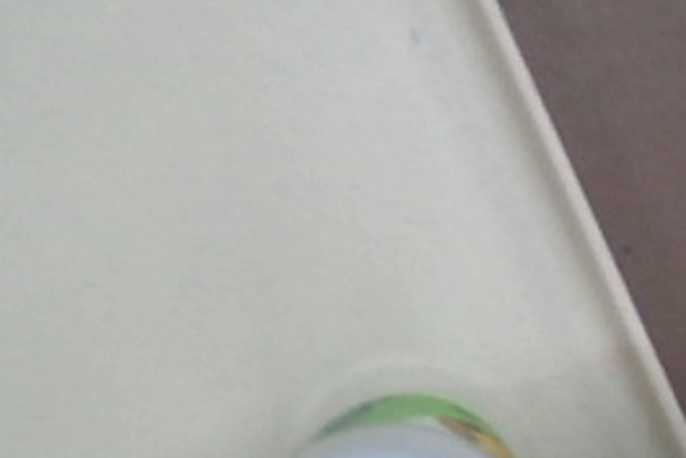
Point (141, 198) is 0 millimeters above the work surface.
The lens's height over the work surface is 224 millimeters.
